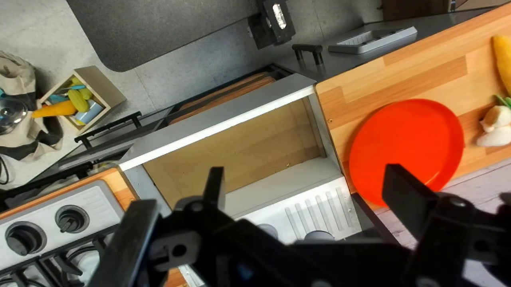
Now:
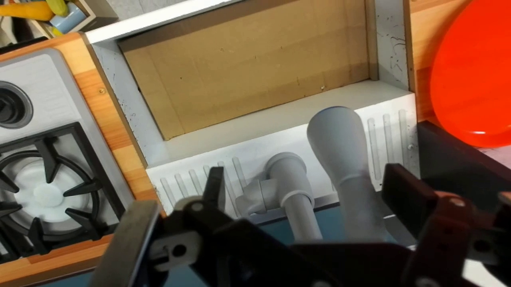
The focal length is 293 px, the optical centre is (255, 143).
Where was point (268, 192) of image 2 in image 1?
hidden
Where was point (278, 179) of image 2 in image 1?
hidden
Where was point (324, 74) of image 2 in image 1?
[287, 156]
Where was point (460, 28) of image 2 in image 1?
[363, 137]
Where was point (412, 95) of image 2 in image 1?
[343, 177]
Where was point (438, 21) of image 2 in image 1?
[349, 132]
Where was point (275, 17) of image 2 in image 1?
[245, 126]
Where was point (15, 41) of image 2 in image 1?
[46, 131]
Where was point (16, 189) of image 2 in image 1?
[80, 272]
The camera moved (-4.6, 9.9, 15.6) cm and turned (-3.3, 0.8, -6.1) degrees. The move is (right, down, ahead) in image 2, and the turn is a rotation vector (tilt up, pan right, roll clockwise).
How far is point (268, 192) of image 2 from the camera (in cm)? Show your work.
In image 1: hidden, so can't triangulate
Depth by eye ≈ 30.6 cm
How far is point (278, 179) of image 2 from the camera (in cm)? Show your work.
In image 1: hidden, so can't triangulate
Depth by eye ≈ 31.6 cm
